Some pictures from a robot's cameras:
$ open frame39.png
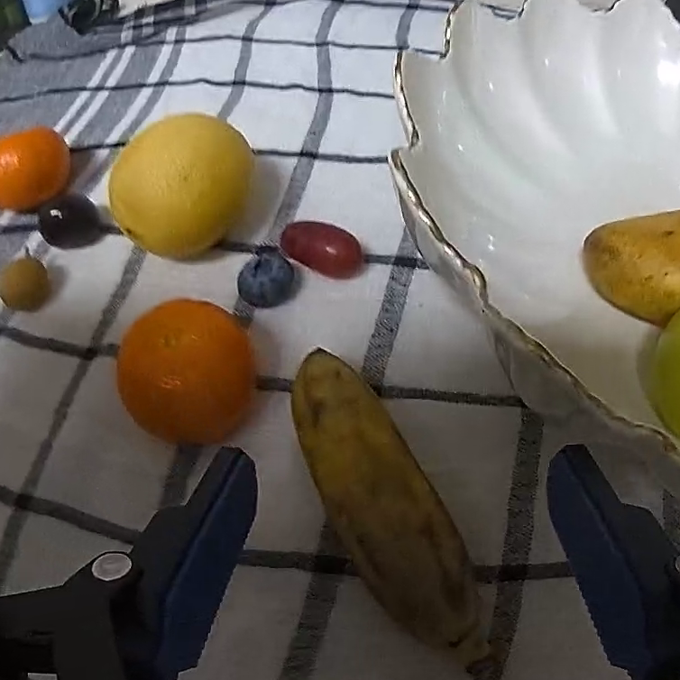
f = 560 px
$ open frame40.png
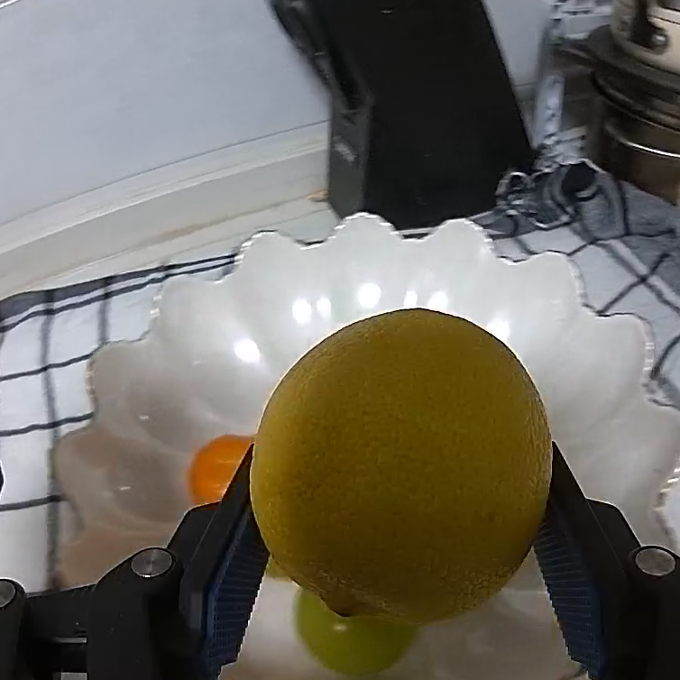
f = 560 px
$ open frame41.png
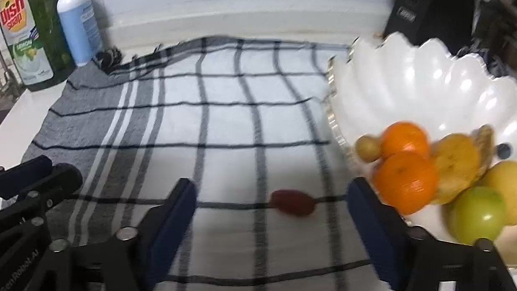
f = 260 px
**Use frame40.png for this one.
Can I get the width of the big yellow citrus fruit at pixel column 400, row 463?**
5.1 cm.

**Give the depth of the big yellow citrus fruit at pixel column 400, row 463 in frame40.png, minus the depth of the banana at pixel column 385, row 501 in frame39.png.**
-5.8 cm.

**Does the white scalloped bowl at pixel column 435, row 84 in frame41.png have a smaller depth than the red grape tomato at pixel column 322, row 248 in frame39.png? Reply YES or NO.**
NO.

